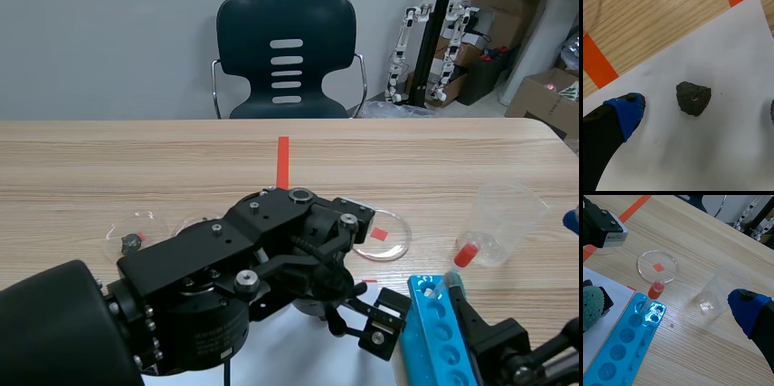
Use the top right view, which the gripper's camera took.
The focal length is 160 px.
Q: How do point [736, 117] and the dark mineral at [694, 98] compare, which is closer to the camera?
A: Going with the dark mineral at [694, 98].
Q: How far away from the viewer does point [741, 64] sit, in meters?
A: 0.12 m, roughly.
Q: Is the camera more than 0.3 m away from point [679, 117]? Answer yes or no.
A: no
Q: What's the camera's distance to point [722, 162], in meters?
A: About 0.15 m.
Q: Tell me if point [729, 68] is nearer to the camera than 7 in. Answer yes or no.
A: yes
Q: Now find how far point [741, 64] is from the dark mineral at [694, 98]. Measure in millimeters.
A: About 46 mm apart.
